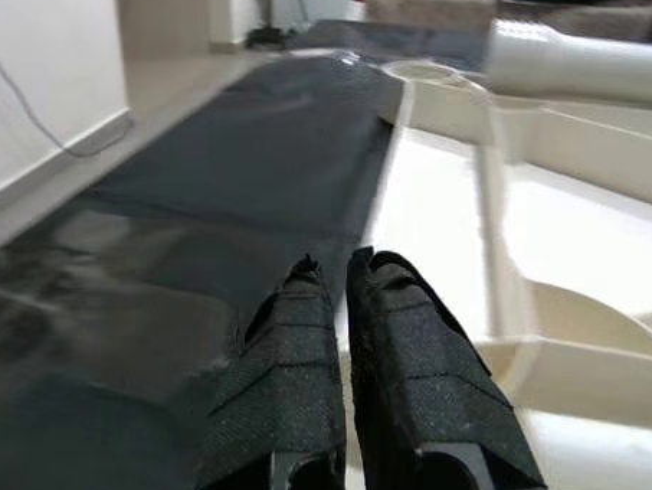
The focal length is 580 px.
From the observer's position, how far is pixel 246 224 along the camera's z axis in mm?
301

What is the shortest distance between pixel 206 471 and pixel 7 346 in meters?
0.18

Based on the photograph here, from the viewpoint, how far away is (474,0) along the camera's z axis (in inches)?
41.42

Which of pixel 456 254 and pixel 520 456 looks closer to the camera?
pixel 520 456

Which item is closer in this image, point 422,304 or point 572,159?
point 422,304

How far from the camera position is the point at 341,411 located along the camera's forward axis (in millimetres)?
66

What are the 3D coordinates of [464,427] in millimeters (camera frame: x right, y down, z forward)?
(14, 19, 64)

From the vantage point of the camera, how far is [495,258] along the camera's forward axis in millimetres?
263

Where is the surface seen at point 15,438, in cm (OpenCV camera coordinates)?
(-9.5, 5.9, 17.9)

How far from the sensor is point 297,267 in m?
0.10

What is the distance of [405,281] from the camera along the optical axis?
0.09 m

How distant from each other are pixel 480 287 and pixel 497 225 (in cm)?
5.4

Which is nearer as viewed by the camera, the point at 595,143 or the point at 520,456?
the point at 520,456

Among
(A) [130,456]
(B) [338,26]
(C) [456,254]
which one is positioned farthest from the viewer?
(B) [338,26]

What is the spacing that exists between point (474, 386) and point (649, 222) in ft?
0.93

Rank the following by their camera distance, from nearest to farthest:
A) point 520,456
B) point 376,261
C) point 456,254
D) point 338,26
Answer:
point 520,456, point 376,261, point 456,254, point 338,26

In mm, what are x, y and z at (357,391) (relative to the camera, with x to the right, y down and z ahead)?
(4, 20, 83)

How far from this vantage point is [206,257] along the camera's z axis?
27.2 centimetres

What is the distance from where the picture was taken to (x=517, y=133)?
1.167 ft

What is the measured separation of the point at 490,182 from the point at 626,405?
17.7cm

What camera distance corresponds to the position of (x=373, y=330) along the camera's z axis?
3.12 inches

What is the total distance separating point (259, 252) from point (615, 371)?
0.16 meters

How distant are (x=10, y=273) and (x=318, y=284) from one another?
0.692 feet
